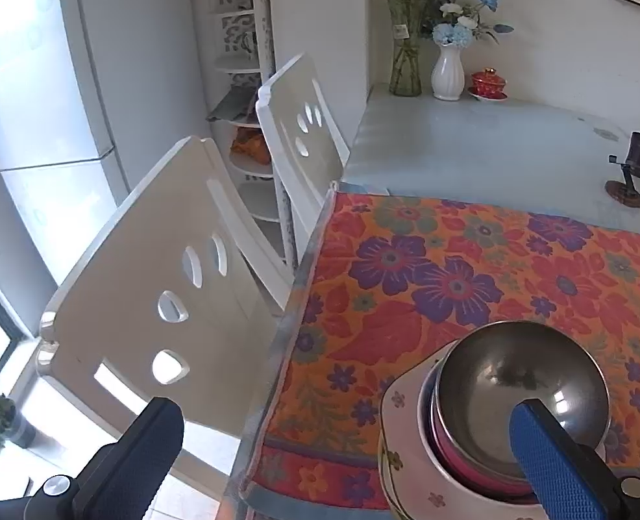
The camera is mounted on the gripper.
In this image, point [376, 23] is behind point [383, 247] by roughly 42.3 centimetres.
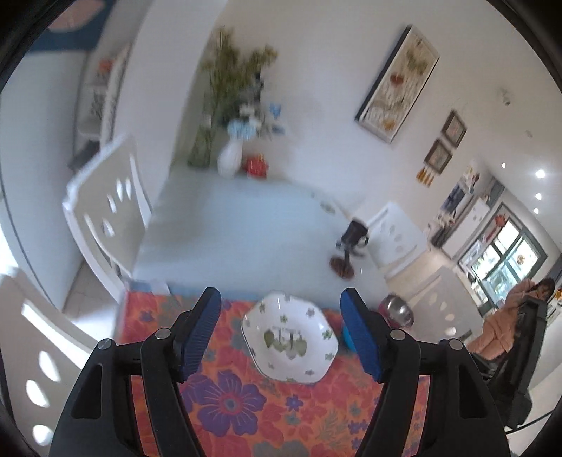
In this image, point [202, 113] is behind point [328, 376] by roughly 30.5 centimetres.
